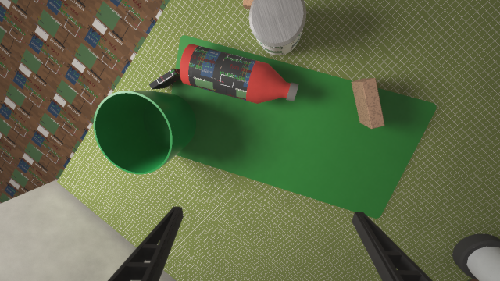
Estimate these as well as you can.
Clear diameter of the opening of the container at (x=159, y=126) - 12.8 centimeters
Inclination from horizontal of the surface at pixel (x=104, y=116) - 89 degrees
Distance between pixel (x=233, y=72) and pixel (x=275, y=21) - 9.7 centimeters
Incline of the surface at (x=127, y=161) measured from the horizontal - 88 degrees
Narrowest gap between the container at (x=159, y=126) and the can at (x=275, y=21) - 17.0 centimeters
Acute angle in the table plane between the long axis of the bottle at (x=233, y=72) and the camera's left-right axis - 14 degrees
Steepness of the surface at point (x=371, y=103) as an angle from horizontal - 1 degree
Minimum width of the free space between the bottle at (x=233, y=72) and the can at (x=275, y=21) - 1.8 centimeters
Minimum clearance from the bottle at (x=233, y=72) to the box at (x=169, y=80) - 1.6 centimeters
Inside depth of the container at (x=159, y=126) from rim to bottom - 11.3 centimeters
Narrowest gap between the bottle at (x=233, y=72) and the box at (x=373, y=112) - 9.2 centimeters
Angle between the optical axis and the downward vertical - 17 degrees
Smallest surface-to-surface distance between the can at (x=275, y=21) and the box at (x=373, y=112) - 11.5 centimeters
